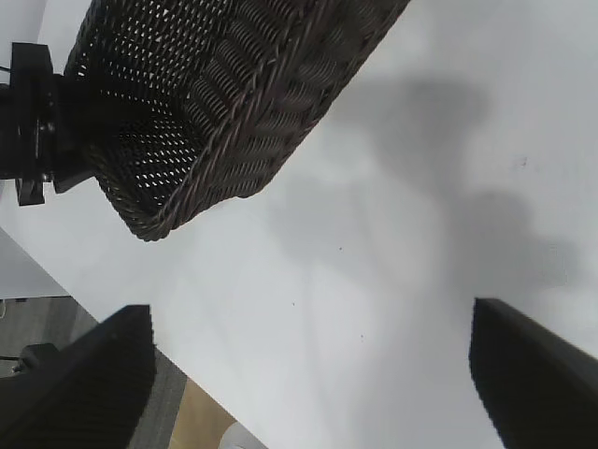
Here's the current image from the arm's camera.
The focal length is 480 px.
please estimate depth for the spot at pixel column 471, row 402
a) 0.037 meters b) 0.139 meters c) 0.072 meters d) 0.270 meters
d
What's nearer the camera in this picture, the spot at pixel column 427, row 202 or the spot at pixel column 111, row 238?
a) the spot at pixel column 427, row 202 b) the spot at pixel column 111, row 238
a
Could you estimate how far the spot at pixel column 547, row 219 is from the camera?
a) 0.138 meters b) 0.078 meters c) 0.244 meters
c
Camera distance of the spot at pixel column 550, row 265?
a) 0.071 meters b) 0.452 meters c) 0.131 meters d) 0.244 meters
d
Tell me the distance from the camera to the spot at pixel column 581, row 298.
a) 0.411 meters b) 0.135 meters c) 0.236 meters
c
So how far is the spot at pixel column 427, row 202 from the spot at pixel column 550, row 265?
a) 0.132 meters b) 0.074 meters
b
